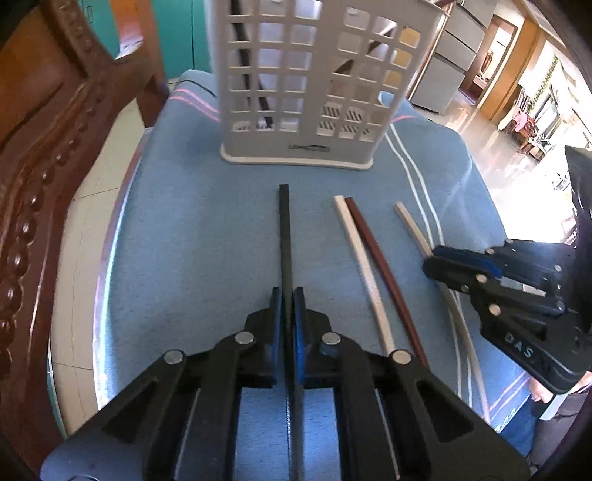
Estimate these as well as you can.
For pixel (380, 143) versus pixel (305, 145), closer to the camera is pixel (305, 145).
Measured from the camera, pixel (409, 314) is 4.9 inches away.
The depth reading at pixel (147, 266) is 4.4 inches.
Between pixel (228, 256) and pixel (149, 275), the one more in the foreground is pixel (149, 275).
